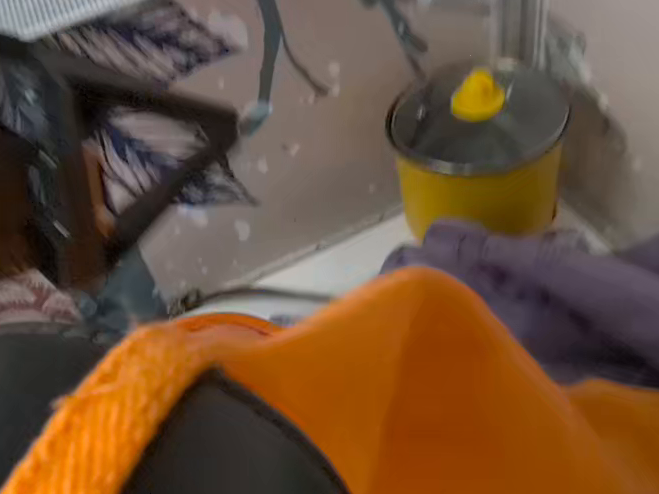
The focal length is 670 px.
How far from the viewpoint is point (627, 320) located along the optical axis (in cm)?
47.3

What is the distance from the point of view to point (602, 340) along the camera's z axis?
49.3cm

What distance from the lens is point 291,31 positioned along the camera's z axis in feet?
2.233

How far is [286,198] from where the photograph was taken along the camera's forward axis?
0.780m

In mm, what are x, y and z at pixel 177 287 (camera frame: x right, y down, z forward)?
(-175, 48, 781)

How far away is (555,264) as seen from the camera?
0.494 meters

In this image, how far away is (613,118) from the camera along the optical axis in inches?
27.21

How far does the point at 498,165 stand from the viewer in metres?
0.605

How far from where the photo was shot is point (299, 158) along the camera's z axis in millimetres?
760

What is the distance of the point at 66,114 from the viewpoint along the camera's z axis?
0.688 feet

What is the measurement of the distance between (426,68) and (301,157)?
163 mm

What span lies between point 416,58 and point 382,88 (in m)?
0.046

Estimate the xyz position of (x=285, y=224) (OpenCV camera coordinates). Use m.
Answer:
(-0.051, -0.019, 0.800)

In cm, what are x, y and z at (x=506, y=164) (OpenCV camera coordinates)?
(15.6, -6.3, 60.6)
